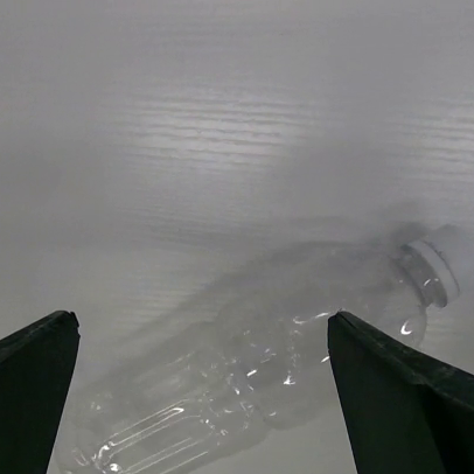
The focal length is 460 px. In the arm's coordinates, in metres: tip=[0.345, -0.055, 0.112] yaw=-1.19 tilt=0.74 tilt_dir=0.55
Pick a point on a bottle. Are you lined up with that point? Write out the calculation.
Bottle: pixel (245, 374)
Where the gripper would land, going straight down: (236, 267)
Error right in the image ≈ 0.004 m
Error up in the image ≈ -0.062 m
Image right, in the arm's axes = (cos(yaw), sin(yaw)) = (cos(-1.19), sin(-1.19)) = (0.372, -0.928)
Image up, in the arm's axes = (-sin(yaw), cos(yaw)) = (0.928, 0.372)
Move = error right × image right + error up × image up = 0.004 × (0.372, -0.928) + (-0.062) × (0.928, 0.372) = (-0.056, -0.027) m
Target = tip + move = (0.345, -0.055) + (-0.056, -0.027) = (0.289, -0.082) m
Distance to move = √((-0.056)² + (-0.027)²) = 0.062 m
Lined up (within 0.02 m)? 0.062 ≥ 0.02, so no
